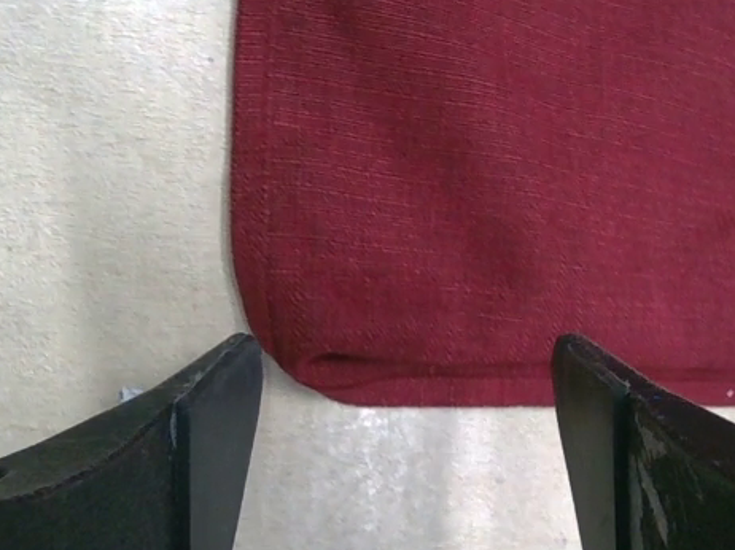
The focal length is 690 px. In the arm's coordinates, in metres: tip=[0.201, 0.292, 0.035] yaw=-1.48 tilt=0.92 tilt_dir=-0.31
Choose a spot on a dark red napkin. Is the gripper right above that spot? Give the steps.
Dark red napkin: at (595, 86)
Going straight down, the gripper lands at: (360, 331)
Offset right in the picture ≈ 0.071 m
Offset up in the picture ≈ 0.066 m
Picture right, in the arm's axes = (cos(yaw), sin(yaw)) = (cos(-1.48), sin(-1.48)) = (0.091, -0.996)
Picture up, in the arm's axes = (-sin(yaw), cos(yaw)) = (0.996, 0.091)
Move = offset right × picture right + offset up × picture up = 0.071 × (0.091, -0.996) + 0.066 × (0.996, 0.091) = (0.072, -0.065) m
Goal = tip + move = (0.201, 0.292) + (0.072, -0.065) = (0.273, 0.227) m
Distance to move = √(0.072² + (-0.065)²) = 0.097 m
Lined up (within 0.02 m)? 0.097 ≥ 0.02, so no
